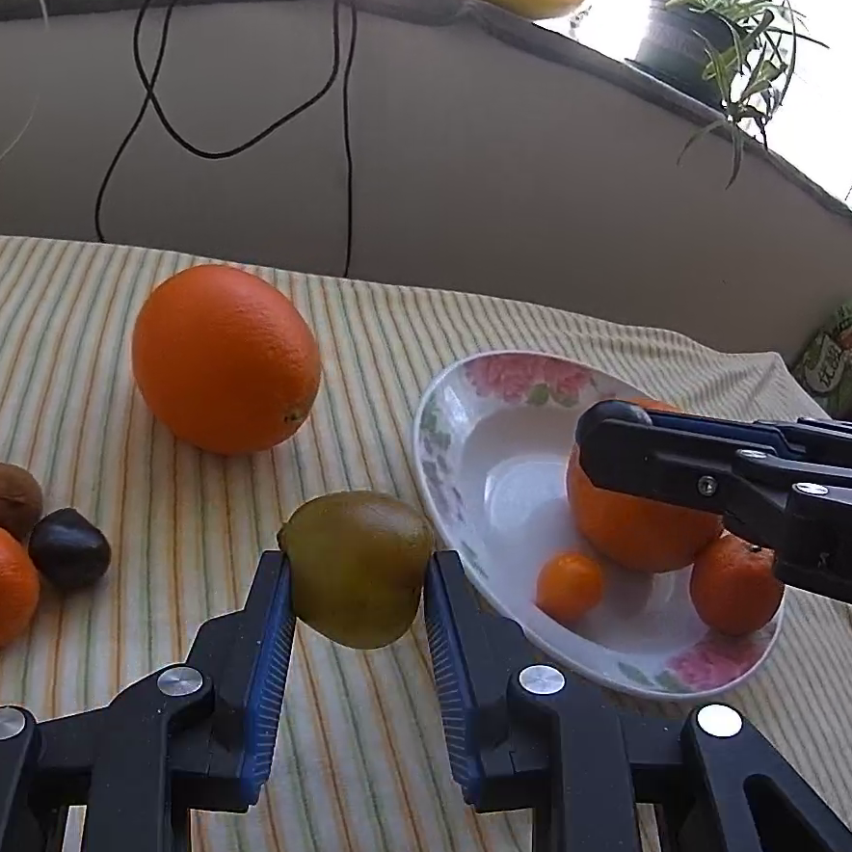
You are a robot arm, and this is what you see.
Not the length, the width: how wide is the dull olive-green fruit seen at (359, 551)? Answer: 26 mm
Which is farther away in this picture, the flowered plate seen at (497, 416) or the dull olive-green fruit seen at (359, 551)? Answer: The flowered plate
